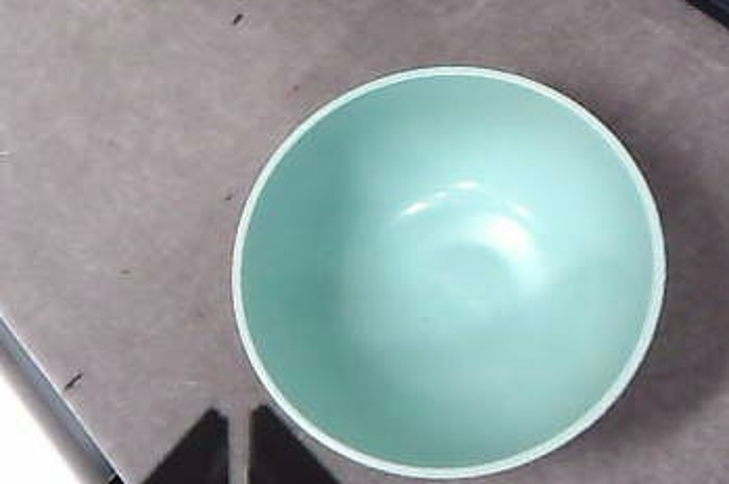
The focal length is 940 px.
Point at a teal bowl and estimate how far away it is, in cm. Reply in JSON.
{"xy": [448, 270], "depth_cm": 31.9}
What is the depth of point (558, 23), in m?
0.332
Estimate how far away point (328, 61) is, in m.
0.361
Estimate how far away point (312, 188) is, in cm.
30.7
